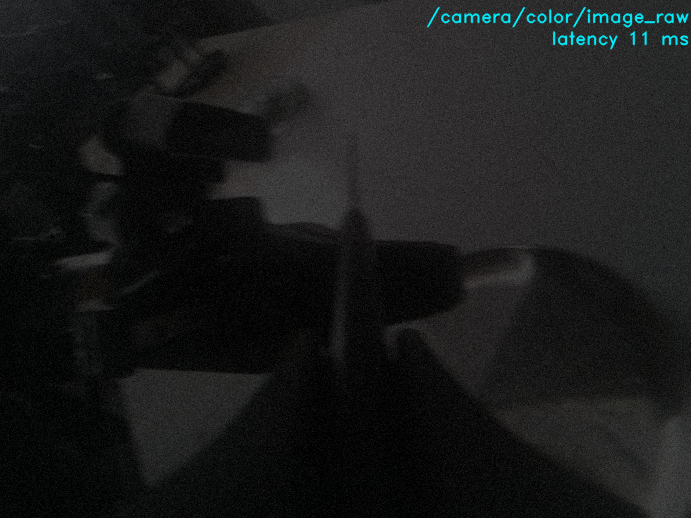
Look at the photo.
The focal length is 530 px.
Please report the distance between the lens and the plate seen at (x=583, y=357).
0.33 metres

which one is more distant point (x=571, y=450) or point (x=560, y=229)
point (x=560, y=229)

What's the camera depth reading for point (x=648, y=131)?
0.43 metres

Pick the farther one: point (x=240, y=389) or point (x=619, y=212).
point (x=240, y=389)

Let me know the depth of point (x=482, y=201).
0.48 metres

